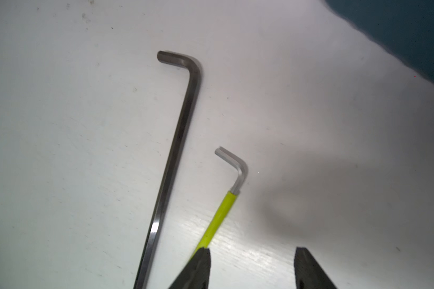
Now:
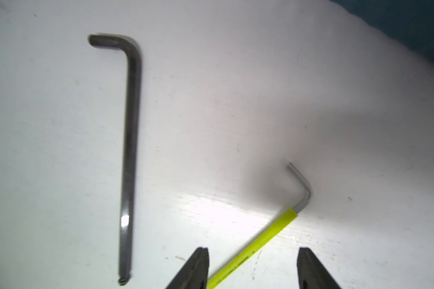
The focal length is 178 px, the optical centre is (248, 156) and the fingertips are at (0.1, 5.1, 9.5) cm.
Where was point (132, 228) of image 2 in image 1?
[158, 241]
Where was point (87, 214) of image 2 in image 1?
[113, 220]
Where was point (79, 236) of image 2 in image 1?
[99, 242]
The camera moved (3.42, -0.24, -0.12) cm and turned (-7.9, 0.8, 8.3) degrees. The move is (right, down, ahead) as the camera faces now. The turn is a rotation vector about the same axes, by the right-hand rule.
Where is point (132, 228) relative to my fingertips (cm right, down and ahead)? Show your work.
Match in image 1: (158, 241)
Lens distortion: small
With the camera's turn undone = (158, 241) rotated by (7.9, -0.8, -8.3) degrees = (171, 224)
Shift in x = 171 − 132 = 39 px
Pixels from centre = 171 − 248 = -77 px
Depth = (focal length × move right − pixels from centre × move ahead) ÷ shift = (178 × 3.42 − (-77) × (-0.12)) ÷ 39 = (608.76 − 9.24) ÷ 39 = 599.52 ÷ 39 = 15.4 cm
Right of the camera ≈ -10.1 cm
Down from the camera ≈ 5.8 cm
Offset = (right, down, depth) − fingertips = (-10.1, 5.8, 15.4) − (0.1, 5.1, 9.5) = (-10.2, 0.7, 5.9) cm
Would the fingertips close on that exact spot? no
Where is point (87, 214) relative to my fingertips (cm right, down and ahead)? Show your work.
Match in image 1: (113, 220)
Lens distortion: small
With the camera's turn undone = (113, 220) rotated by (7.9, -0.8, -8.3) degrees = (124, 212)
Shift in x = 124 − 87 = 37 px
Pixels from centre = 124 − 248 = -124 px
Depth = (focal length × move right − pixels from centre × move ahead) ÷ shift = (178 × 3.42 − (-124) × (-0.12)) ÷ 37 = (608.76 − 14.88) ÷ 37 = 593.88 ÷ 37 = 16.1 cm
Right of the camera ≈ -14.6 cm
Down from the camera ≈ 4.9 cm
Offset = (right, down, depth) − fingertips = (-14.6, 4.9, 16.1) − (0.1, 5.1, 9.5) = (-14.7, -0.2, 6.6) cm
Would the fingertips close on that exact spot? no
